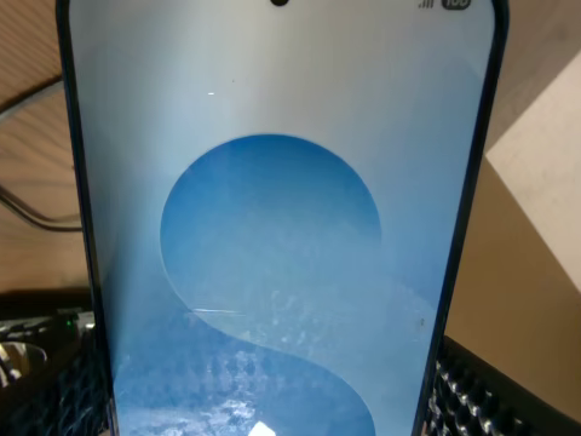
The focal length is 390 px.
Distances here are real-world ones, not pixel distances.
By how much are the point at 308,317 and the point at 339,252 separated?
16 mm

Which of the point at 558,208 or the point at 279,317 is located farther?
the point at 558,208

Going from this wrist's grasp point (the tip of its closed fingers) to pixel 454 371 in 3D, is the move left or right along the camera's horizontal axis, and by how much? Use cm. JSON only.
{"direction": "right", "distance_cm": 4.1}

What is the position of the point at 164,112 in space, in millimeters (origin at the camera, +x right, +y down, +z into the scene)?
(-23, -19, 70)

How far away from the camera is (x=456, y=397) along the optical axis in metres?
0.083

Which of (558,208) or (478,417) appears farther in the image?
(558,208)

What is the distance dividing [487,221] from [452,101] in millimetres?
954

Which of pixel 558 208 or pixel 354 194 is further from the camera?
pixel 558 208

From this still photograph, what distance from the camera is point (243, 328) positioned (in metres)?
0.085

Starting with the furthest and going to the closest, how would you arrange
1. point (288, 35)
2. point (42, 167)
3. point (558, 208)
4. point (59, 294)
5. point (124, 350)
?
point (558, 208), point (59, 294), point (42, 167), point (124, 350), point (288, 35)

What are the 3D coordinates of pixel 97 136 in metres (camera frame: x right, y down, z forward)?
(-0.036, -0.015, 0.072)

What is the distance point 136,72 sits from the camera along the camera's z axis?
68 millimetres

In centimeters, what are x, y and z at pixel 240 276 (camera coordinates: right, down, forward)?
(-1.1, 1.2, 8.1)

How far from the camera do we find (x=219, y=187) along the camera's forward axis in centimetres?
7.5

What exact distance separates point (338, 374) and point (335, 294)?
0.79 inches

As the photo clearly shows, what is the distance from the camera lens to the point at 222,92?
0.069 m

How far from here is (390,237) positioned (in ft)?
0.258

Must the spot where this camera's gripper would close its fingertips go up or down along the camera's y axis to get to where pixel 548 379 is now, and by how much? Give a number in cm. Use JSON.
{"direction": "down", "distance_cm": 29.6}

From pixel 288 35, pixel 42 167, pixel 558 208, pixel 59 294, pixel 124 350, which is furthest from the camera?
pixel 558 208

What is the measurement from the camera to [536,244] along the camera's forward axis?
89.4 centimetres

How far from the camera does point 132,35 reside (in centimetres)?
6.6

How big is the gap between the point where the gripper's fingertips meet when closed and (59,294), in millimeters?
479

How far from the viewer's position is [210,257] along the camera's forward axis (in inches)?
3.16

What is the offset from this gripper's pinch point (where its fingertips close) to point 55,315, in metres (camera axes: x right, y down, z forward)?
(-0.277, 0.084, 0.360)

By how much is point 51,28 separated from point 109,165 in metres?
0.130

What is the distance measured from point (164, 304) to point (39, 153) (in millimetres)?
197
